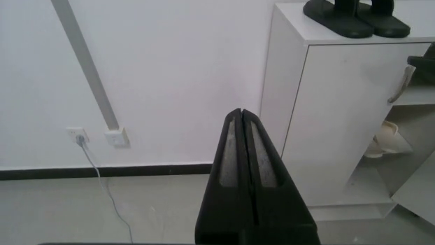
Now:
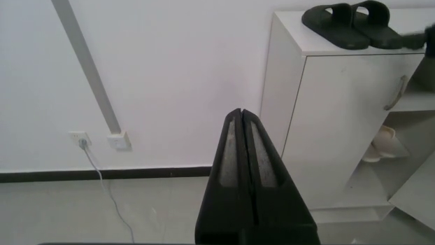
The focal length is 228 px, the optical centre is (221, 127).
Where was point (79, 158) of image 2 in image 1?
[76, 155]
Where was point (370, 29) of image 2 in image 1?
[373, 17]
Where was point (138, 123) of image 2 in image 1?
[137, 119]
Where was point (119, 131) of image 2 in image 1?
[117, 128]
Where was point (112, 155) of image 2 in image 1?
[111, 152]
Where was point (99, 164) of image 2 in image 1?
[97, 162]
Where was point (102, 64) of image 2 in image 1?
[99, 58]
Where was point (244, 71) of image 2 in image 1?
[244, 65]
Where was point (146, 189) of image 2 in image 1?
[145, 187]
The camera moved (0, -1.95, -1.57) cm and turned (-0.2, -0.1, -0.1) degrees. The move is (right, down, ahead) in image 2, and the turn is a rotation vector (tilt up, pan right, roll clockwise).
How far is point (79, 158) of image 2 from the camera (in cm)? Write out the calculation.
Same point in image 1: (76, 155)
Lens distortion: small
Without the rotation = (76, 155) rotated by (0.2, 0.1, 0.1) degrees = (77, 154)
Parallax in y = 154 − 158 = -4 px, too small to triangulate
Depth by eye ≈ 106.9 cm
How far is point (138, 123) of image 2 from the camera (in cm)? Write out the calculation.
Same point in image 1: (137, 119)
Lens distortion: small
Without the rotation = (137, 119) rotated by (0.2, 0.1, 0.1) degrees = (137, 118)
Parallax in y = 118 − 123 = -5 px, too small to triangulate
Depth by eye ≈ 96.0 cm
